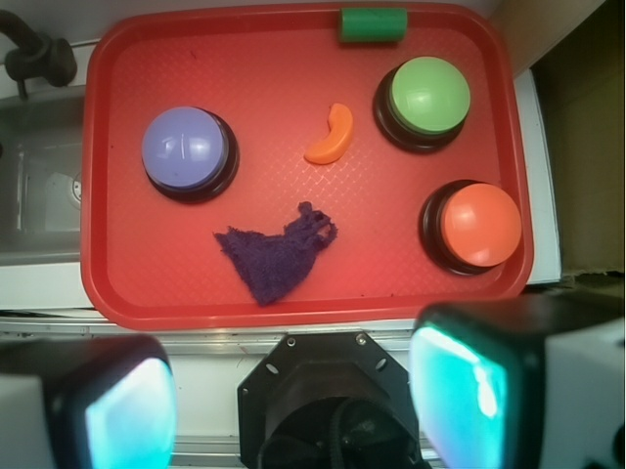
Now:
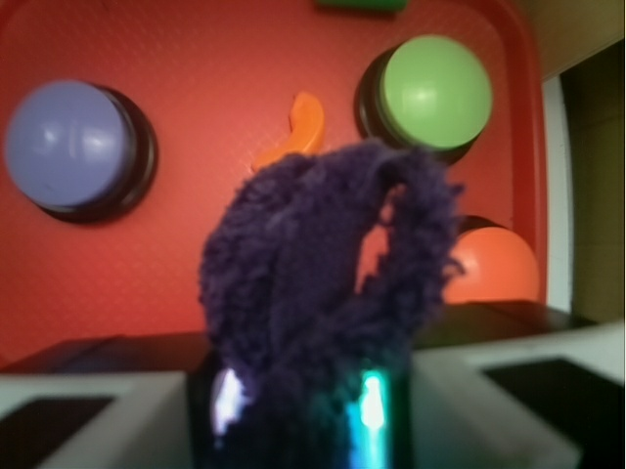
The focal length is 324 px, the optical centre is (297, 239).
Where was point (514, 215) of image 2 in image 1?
[501, 179]
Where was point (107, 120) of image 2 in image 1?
[209, 131]
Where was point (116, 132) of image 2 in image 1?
[218, 139]
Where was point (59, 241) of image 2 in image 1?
[173, 217]
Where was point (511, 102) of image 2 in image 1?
[491, 96]
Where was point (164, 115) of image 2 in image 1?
[242, 127]
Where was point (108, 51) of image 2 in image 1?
[199, 85]
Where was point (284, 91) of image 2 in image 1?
[322, 104]
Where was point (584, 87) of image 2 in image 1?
[549, 78]
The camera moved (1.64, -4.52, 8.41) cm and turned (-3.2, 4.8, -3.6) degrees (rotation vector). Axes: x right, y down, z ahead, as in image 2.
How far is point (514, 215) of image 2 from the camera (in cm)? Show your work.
In image 1: (501, 179)
Lens distortion: too large to triangulate
Estimated depth ≈ 22.4 cm
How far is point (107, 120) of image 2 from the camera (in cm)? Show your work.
In image 1: (209, 131)
Lens distortion: too large to triangulate
Estimated depth ≈ 17.0 cm
